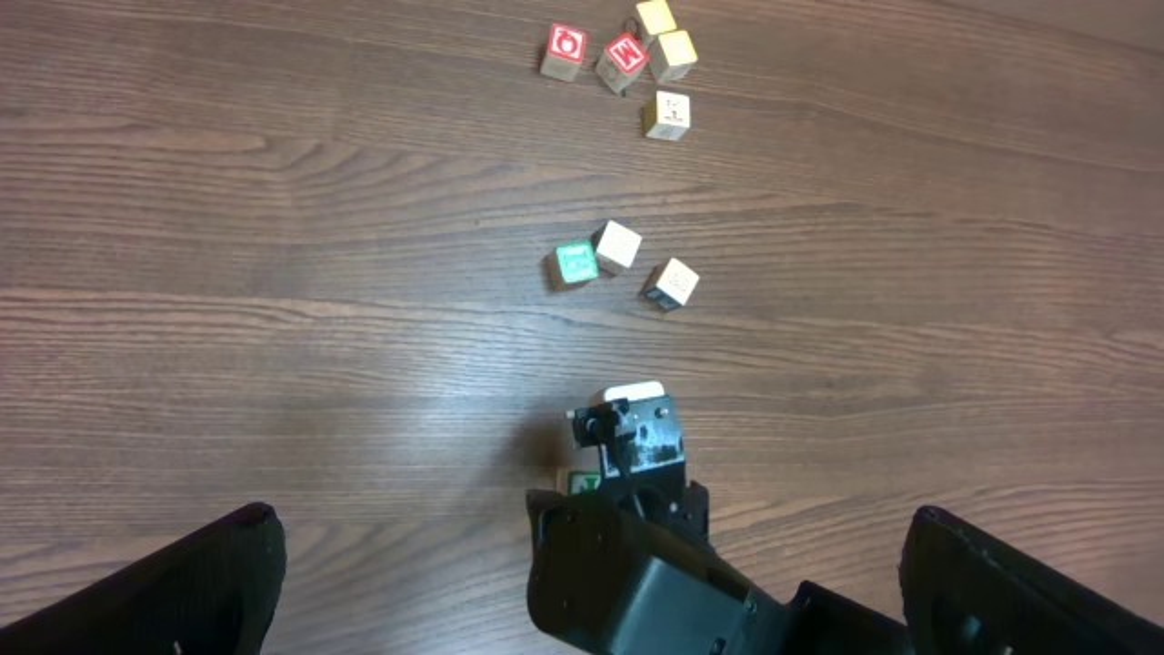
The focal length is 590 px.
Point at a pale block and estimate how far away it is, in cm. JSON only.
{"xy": [673, 48], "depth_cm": 51.7}
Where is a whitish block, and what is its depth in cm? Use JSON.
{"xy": [673, 281], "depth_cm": 48.5}
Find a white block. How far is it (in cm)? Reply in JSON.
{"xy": [668, 108], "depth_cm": 50.7}
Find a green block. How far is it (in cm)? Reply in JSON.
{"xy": [575, 257], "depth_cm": 46.2}
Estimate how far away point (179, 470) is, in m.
0.390
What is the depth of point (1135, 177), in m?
0.728
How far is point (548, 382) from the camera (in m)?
0.474
